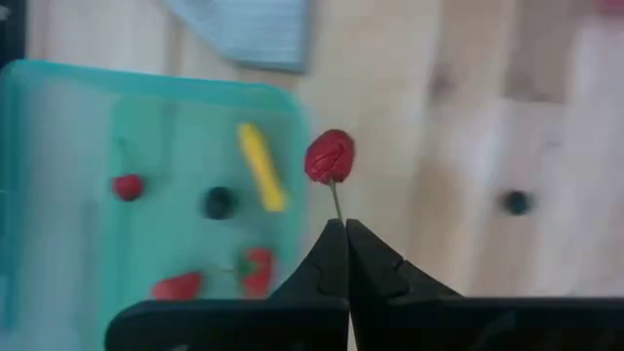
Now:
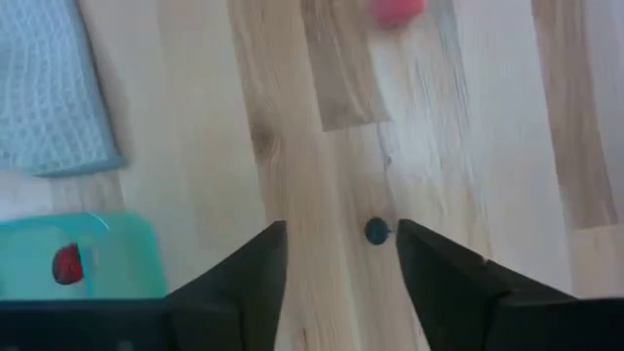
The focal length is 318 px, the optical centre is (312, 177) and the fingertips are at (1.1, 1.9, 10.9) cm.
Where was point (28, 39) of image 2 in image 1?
out of view
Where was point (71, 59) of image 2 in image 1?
out of view
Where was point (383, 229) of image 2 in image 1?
[527, 203]
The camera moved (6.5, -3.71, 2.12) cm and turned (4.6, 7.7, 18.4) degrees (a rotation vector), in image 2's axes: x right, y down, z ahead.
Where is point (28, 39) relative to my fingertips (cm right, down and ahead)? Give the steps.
In image 1: out of view, so can't triangulate
Depth ≈ 18.8 cm
Right of the camera ≈ -17.0 cm
Down from the camera ≈ -8.3 cm
Offset = (right, down, depth) − fingertips = (-17.0, -8.3, 18.8) − (1.1, 1.9, 10.9) = (-18.1, -10.2, 7.9) cm
Between the fingers? no
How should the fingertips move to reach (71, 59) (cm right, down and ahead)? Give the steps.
In image 1: out of view, so can't triangulate
Depth ≈ 18.7 cm
Right of the camera ≈ -14.4 cm
Down from the camera ≈ -7.0 cm
Offset = (right, down, depth) − fingertips = (-14.4, -7.0, 18.7) − (1.1, 1.9, 10.9) = (-15.5, -8.9, 7.8) cm
Between the fingers? no
